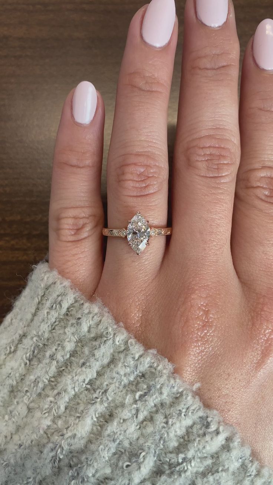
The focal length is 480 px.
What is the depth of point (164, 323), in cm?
12.9
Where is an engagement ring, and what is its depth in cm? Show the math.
Location: (137, 233)
Edges: (102, 233), (171, 232)
Size in the image = √((171 - 102)² + (233 - 232)²) = 69 px
Real size ≈ 1.9 cm
Distance = focal length × real size / size in the image = 480 × 1.9 / 69 = 13.2 cm
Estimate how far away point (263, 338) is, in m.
0.130
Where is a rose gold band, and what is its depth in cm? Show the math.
Location: (124, 231)
Edges: (102, 232), (171, 231)
Size in the image = √((171 - 102)² + (232 - 231)²) = 69 px
Real size ≈ 1.9 cm
Distance = focal length × real size / size in the image = 480 × 1.9 / 69 = 13.2 cm
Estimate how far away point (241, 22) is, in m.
0.161
